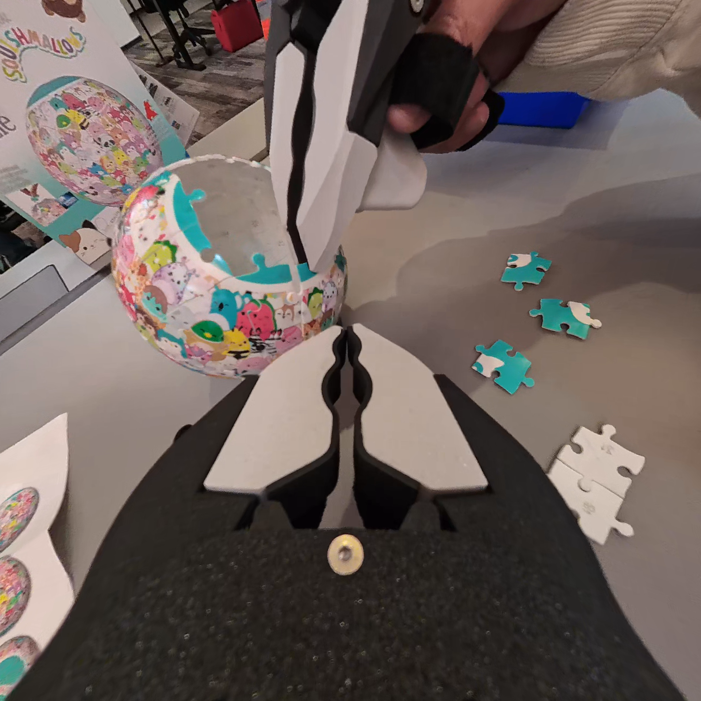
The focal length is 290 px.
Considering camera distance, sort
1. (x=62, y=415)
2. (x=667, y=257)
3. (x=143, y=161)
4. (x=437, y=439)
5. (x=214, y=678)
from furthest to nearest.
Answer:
(x=143, y=161) → (x=62, y=415) → (x=667, y=257) → (x=437, y=439) → (x=214, y=678)

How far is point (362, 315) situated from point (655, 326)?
0.617ft

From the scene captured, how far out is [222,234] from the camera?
125mm

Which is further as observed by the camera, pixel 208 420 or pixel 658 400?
pixel 658 400

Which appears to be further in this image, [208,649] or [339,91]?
[339,91]

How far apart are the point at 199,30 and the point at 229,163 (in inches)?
199.13

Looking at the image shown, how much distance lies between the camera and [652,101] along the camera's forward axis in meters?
0.285

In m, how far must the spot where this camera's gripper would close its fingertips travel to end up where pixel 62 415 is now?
0.283

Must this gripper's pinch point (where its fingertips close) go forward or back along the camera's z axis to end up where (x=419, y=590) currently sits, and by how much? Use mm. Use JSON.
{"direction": "back", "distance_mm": 98}

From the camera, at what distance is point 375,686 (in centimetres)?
3.7

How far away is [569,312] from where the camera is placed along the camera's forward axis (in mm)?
195

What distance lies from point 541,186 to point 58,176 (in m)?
0.488

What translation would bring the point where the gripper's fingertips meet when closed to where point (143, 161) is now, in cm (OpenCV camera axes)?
(-25.2, -22.2, 21.7)

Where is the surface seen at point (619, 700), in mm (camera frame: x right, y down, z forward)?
(33, 43, 36)

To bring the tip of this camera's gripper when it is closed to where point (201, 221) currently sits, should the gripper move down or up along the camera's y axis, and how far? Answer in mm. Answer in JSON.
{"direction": "up", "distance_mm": 45}

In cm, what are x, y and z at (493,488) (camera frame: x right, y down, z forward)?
(3.1, 3.0, 6.3)

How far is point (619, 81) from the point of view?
158 millimetres

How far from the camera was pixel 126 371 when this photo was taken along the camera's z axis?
0.873 feet

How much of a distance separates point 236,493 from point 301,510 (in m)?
0.018

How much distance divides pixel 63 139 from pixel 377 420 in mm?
448

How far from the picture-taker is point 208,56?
3297 millimetres

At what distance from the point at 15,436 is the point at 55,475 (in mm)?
76

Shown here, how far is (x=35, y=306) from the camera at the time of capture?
0.352 metres

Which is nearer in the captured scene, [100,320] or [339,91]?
[339,91]

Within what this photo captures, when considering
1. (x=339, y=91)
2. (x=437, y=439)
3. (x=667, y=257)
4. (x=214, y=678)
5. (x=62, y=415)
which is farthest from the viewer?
(x=62, y=415)

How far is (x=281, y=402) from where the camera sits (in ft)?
0.278

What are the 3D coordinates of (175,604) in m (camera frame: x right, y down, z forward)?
(-0.026, 0.038, 0.043)
